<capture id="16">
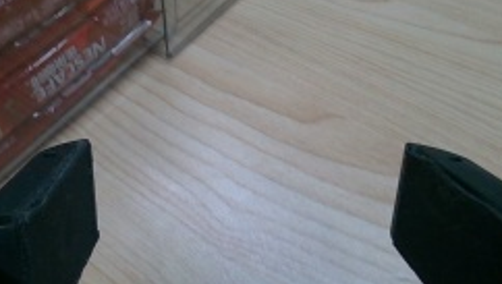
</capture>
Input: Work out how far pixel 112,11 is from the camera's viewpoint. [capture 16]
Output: The depth is 183 mm.
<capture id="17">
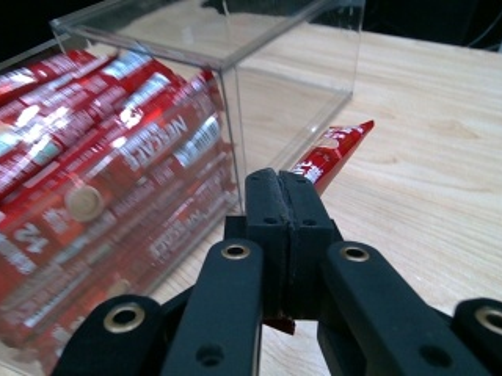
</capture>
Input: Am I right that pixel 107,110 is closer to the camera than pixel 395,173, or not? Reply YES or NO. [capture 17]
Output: YES
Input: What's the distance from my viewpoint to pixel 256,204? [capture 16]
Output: Maybe 177 mm.
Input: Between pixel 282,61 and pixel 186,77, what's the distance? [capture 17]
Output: Roughly 62 mm.
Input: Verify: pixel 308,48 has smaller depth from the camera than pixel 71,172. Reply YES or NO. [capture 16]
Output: NO
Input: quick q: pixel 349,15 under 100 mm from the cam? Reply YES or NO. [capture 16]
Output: NO
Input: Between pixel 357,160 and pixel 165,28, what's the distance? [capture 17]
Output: About 207 mm apart.
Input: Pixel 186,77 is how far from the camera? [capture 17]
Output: Around 188 mm.
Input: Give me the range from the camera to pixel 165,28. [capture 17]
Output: Estimated at 308 mm.
